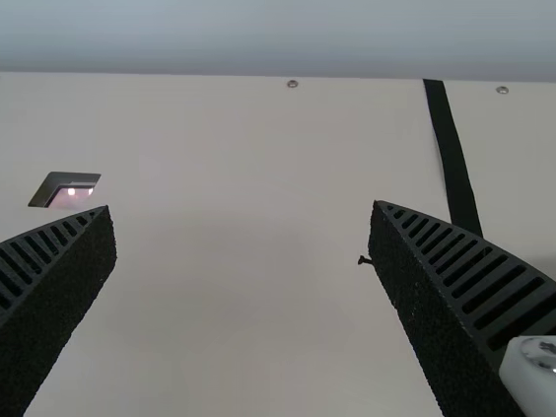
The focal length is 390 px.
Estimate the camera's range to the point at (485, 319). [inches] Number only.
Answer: 2.9
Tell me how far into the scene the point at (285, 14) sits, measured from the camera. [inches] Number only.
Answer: 20.2
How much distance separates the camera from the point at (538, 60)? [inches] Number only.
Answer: 20.4
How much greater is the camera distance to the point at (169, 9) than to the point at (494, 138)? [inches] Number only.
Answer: 3.7
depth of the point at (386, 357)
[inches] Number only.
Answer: 11.0
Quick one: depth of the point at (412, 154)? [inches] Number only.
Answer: 16.4
